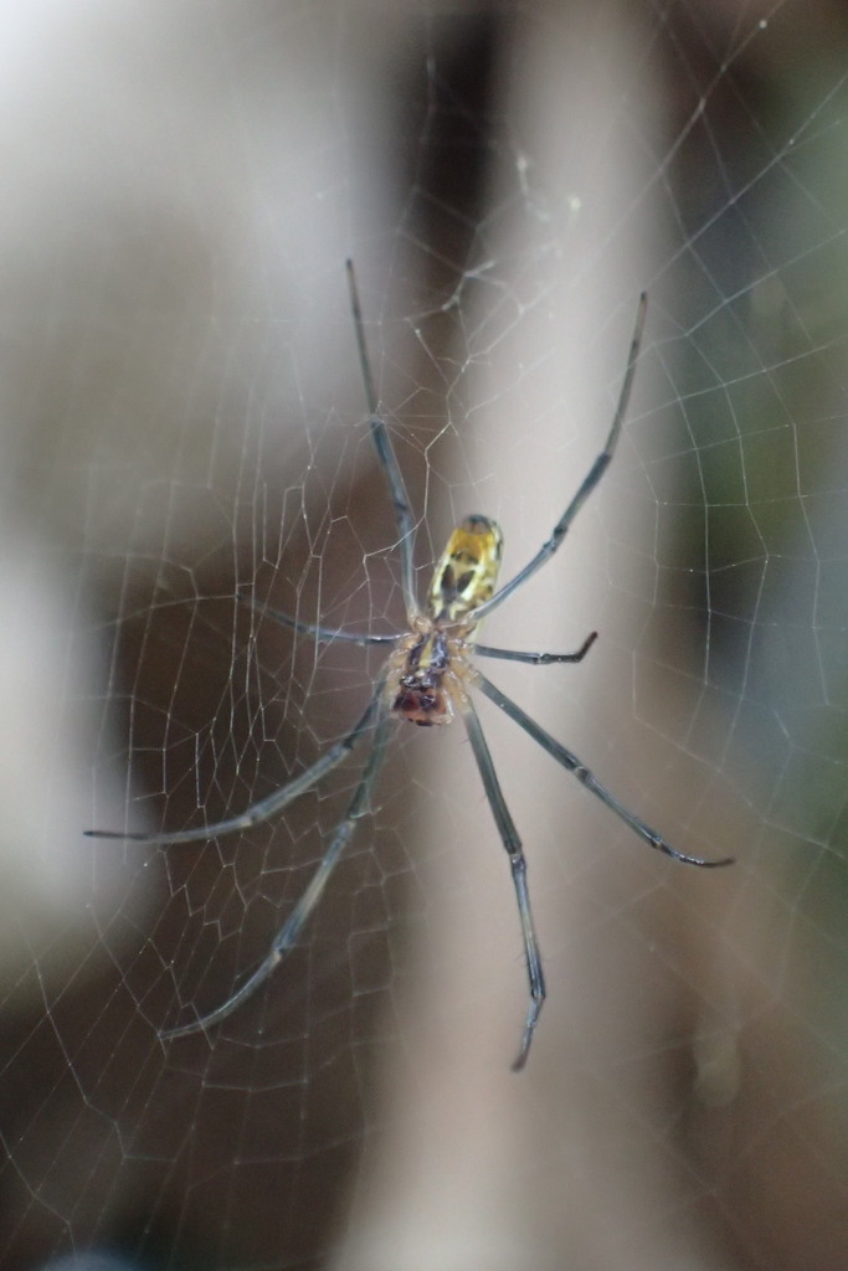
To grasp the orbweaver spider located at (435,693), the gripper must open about 3.1 centimeters.
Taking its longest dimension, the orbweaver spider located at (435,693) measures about 5.0 centimeters.
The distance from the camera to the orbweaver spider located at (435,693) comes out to 7.7 centimeters.
